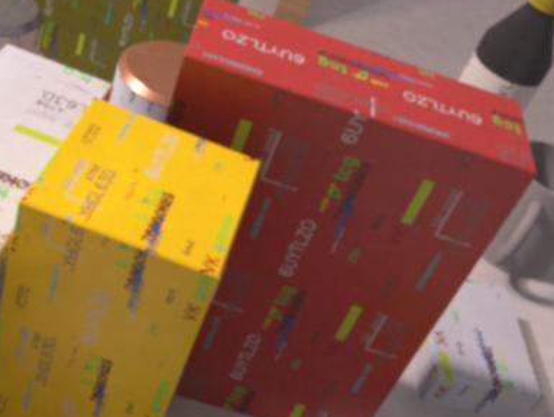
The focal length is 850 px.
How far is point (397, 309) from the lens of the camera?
16.77 inches

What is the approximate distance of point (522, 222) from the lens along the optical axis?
612 millimetres

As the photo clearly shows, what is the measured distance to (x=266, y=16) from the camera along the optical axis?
39.3 centimetres

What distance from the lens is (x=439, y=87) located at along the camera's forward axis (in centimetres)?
39.5

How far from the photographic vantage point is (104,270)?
297 mm

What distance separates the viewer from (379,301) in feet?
1.391

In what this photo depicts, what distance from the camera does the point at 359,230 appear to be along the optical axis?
0.396 meters

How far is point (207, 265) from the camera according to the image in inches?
11.47
